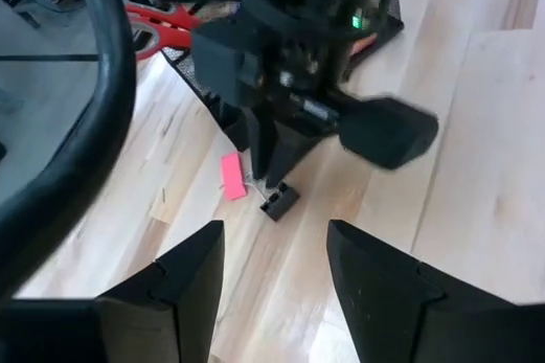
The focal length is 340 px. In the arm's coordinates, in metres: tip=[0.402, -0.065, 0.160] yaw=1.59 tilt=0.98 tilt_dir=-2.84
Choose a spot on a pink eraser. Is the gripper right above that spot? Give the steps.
Pink eraser: pixel (231, 168)
Where the gripper would land: (353, 324)
Gap right in the image ≈ -0.095 m
Gap up in the image ≈ 0.153 m
Image right, in the arm's axes = (cos(yaw), sin(yaw)) = (cos(1.59), sin(1.59)) = (-0.019, 1.000)
Image up, in the arm's axes = (-sin(yaw), cos(yaw)) = (-1.000, -0.019)
Move = gap right × image right + gap up × image up = -0.095 × (-0.019, 1.000) + 0.153 × (-1.000, -0.019) = (-0.151, -0.098) m
Target = tip + move = (0.402, -0.065) + (-0.151, -0.098) = (0.251, -0.163) m
Distance to move = √((-0.151)² + (-0.098)²) = 0.180 m
Lined up (within 0.02 m)? 0.180 ≥ 0.02, so no
